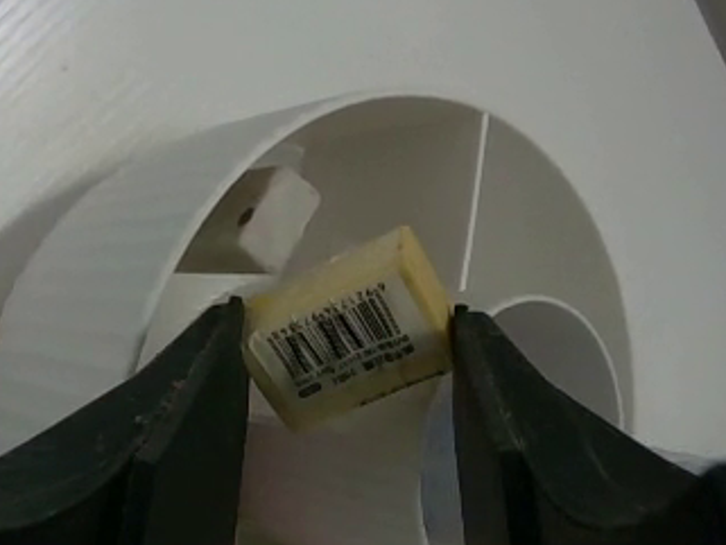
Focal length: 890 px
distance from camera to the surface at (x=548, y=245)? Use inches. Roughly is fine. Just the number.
9
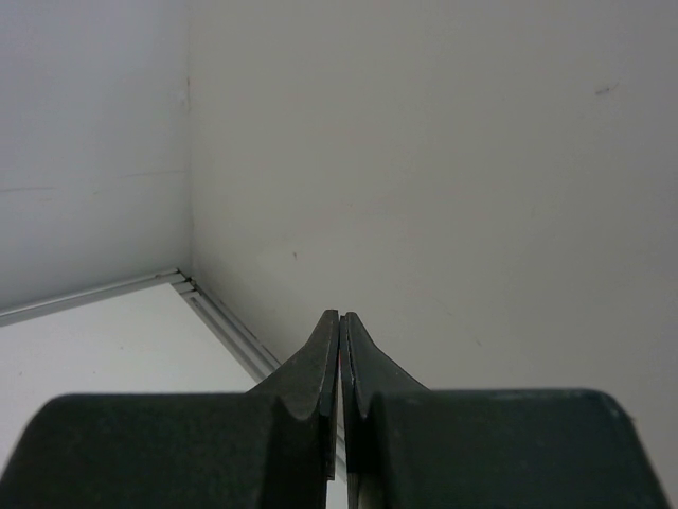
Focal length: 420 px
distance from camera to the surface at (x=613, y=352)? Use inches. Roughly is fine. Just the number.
12
